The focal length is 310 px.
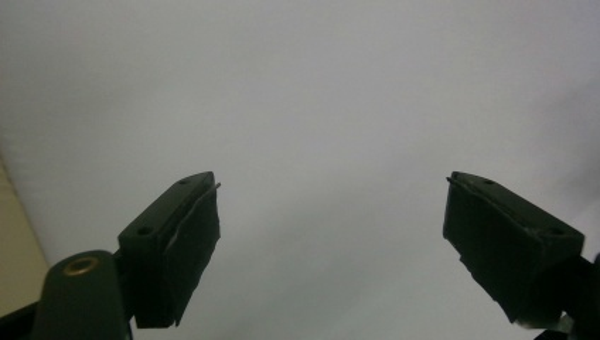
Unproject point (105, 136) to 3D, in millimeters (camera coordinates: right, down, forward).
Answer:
(-143, -25, 224)

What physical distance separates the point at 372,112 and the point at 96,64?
0.750 feet

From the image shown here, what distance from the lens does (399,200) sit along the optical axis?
286 mm

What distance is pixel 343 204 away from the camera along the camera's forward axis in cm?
27.0

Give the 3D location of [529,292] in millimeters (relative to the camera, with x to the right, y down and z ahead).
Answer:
(51, 27, 68)

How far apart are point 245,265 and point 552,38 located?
429 mm

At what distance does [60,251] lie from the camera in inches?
8.24

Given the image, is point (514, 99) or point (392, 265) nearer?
point (392, 265)

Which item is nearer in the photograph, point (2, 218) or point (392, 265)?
point (2, 218)

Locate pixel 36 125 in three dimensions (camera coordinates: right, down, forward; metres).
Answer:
(-0.185, -0.031, 0.213)

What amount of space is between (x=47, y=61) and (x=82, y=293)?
9.40 inches

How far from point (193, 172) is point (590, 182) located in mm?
437

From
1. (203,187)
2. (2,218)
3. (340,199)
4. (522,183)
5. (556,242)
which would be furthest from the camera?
(522,183)

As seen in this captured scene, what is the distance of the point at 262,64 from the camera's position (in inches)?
10.30

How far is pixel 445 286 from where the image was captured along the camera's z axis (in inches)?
11.41

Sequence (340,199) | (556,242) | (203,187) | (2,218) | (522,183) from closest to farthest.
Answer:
(556,242), (203,187), (2,218), (340,199), (522,183)

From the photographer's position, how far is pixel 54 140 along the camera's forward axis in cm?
21.5

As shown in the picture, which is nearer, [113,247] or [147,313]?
[147,313]

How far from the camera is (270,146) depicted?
257mm

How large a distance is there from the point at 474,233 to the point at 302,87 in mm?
211

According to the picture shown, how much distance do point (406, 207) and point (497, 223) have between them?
0.712 ft

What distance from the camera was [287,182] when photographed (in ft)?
0.85

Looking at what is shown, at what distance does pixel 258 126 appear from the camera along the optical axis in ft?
0.84
